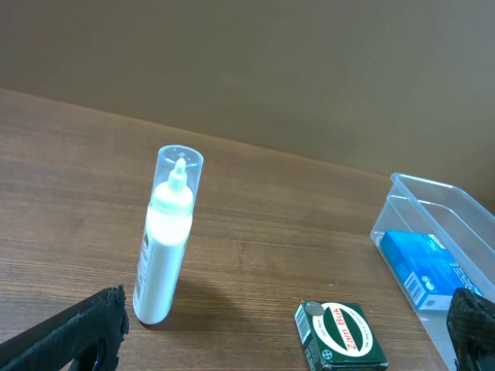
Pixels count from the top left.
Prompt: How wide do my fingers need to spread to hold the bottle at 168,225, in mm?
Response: 28 millimetres

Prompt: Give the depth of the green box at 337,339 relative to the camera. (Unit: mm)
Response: 277 millimetres

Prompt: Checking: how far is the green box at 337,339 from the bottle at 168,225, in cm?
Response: 16.7 centimetres

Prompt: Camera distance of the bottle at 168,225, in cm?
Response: 21.9 centimetres

